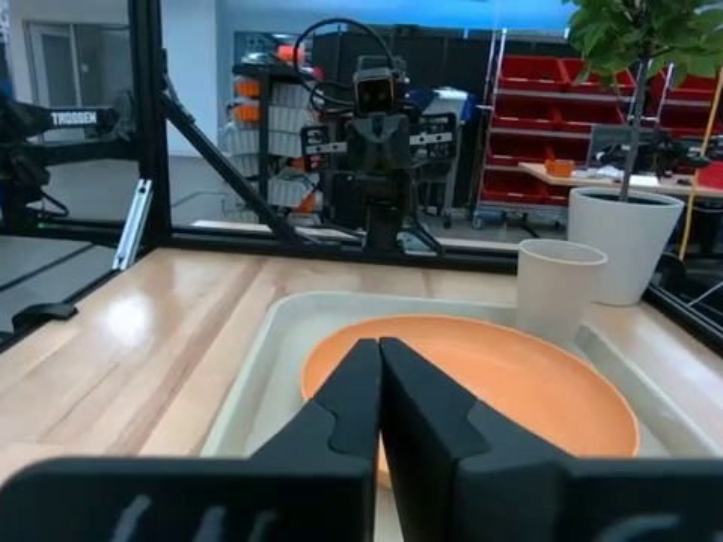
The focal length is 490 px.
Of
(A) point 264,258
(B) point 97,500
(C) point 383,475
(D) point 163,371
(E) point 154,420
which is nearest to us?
(B) point 97,500

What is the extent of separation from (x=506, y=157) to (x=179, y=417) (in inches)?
151.58

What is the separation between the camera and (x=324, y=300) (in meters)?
0.56

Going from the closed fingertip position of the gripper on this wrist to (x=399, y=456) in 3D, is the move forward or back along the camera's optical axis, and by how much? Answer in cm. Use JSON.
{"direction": "back", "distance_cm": 2.5}

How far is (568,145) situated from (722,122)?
0.97 metres

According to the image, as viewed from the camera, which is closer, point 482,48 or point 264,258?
point 264,258

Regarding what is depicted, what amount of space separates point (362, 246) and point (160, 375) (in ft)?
1.35

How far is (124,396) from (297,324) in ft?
0.64

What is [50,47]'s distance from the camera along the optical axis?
439.8 cm

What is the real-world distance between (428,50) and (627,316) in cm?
381.6

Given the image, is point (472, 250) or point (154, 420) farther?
point (472, 250)

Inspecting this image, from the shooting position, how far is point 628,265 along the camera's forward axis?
2.063ft

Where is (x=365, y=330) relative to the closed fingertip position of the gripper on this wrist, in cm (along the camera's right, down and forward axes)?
(0.0, 3.7, 35.3)

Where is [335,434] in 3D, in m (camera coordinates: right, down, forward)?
(-0.004, 0.021, 0.063)

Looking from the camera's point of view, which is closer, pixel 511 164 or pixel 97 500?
pixel 97 500

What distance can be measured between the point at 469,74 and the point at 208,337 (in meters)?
3.99

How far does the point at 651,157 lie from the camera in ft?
8.17

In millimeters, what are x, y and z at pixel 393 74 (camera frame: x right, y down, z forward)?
(37, -232, 580)

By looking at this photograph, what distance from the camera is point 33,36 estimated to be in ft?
14.28

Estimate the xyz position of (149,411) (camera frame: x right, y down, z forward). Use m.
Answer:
(-0.163, 0.108, 0.362)

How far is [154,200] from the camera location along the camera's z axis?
0.72 meters

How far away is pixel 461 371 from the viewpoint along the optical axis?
45.0cm

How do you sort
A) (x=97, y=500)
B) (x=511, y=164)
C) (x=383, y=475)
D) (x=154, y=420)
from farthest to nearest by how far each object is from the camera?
1. (x=511, y=164)
2. (x=154, y=420)
3. (x=383, y=475)
4. (x=97, y=500)

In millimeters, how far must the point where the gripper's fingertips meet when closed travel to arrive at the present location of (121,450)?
287

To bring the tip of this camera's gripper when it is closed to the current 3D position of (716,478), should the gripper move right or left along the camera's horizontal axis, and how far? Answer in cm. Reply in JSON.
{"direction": "right", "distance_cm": 2.3}

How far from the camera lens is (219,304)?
561 millimetres

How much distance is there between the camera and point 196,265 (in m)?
0.68
